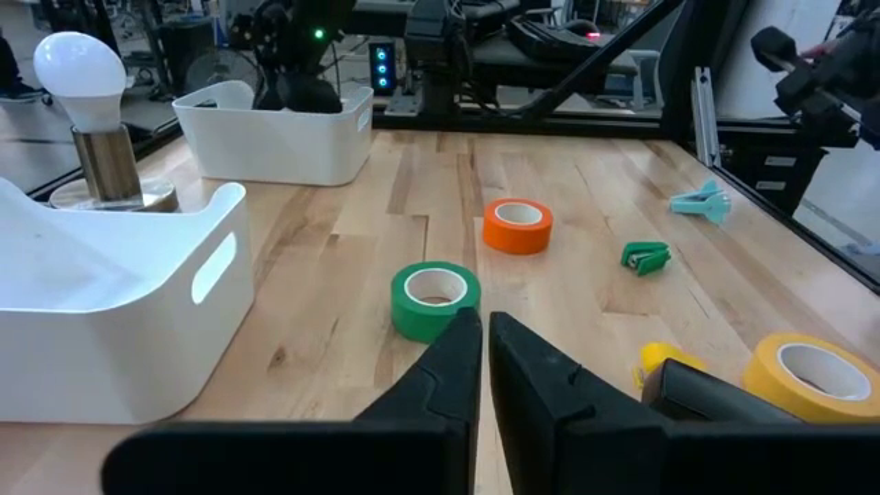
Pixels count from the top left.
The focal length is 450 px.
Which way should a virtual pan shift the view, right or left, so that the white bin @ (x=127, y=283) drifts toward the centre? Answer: Left
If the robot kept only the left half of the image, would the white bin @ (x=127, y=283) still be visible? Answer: Yes
